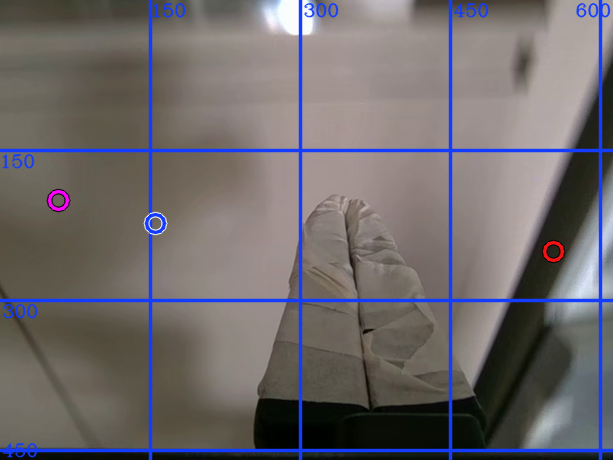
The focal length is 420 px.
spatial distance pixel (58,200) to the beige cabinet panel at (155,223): 6.8 cm
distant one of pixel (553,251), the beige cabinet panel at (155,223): pixel (553,251)
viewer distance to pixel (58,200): 30.1 cm
